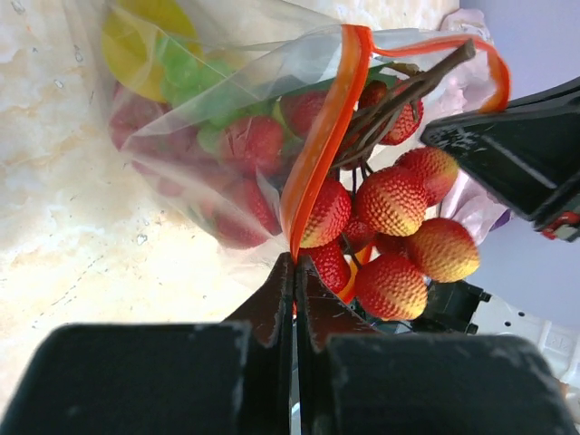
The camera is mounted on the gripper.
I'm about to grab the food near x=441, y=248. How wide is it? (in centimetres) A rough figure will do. About 3 cm, judging by the image.
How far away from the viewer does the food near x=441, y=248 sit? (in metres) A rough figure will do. The camera is 0.18 m from the food near x=441, y=248.
